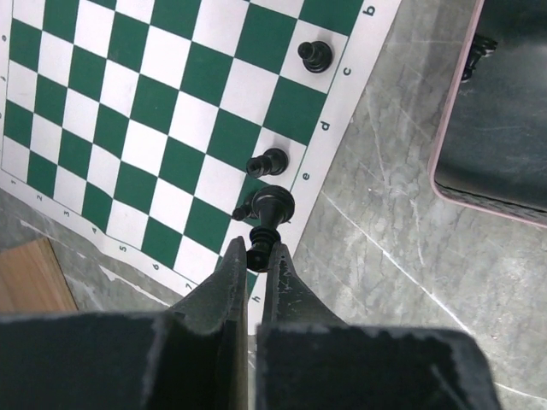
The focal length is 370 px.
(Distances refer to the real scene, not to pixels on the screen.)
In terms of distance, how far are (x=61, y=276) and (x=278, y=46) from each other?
318 mm

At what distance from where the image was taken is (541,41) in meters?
0.19

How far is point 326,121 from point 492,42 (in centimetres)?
10.3

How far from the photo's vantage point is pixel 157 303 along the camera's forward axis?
346 millimetres

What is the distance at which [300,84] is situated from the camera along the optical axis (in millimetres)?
250

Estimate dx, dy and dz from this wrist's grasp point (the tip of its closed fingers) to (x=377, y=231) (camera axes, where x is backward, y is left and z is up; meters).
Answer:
(-0.105, -0.075, 0.000)

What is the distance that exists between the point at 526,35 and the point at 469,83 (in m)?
0.04

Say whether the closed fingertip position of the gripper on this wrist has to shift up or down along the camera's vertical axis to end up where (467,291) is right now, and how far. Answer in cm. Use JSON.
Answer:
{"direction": "down", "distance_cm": 3.9}

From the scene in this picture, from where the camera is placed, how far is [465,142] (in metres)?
0.22

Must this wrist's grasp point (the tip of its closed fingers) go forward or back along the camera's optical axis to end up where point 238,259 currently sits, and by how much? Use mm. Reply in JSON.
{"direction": "back", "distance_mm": 32}

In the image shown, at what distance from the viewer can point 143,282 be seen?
347 millimetres

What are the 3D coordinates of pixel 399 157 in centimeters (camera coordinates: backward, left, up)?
(-23.8, -8.2, 3.1)

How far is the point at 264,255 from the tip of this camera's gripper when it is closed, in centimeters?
2.2

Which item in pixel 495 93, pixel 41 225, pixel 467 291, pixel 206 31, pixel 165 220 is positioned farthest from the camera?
pixel 41 225

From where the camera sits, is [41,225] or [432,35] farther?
[41,225]

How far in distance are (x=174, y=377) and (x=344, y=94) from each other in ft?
0.75

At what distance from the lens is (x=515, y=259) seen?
0.740 feet

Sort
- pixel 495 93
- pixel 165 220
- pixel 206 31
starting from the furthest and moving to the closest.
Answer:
pixel 165 220
pixel 206 31
pixel 495 93

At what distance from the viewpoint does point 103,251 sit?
13.88 inches

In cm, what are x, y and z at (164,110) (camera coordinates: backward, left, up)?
(-29.4, 8.6, 7.5)

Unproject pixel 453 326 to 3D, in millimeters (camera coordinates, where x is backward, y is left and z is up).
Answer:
(-249, -124, -84)

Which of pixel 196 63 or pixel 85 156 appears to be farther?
pixel 85 156

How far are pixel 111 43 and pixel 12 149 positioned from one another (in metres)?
0.17

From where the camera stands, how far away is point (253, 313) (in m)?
0.08

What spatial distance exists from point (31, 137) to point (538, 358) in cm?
45.5

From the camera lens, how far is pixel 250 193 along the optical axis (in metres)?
0.28

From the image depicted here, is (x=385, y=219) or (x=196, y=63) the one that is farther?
(x=196, y=63)
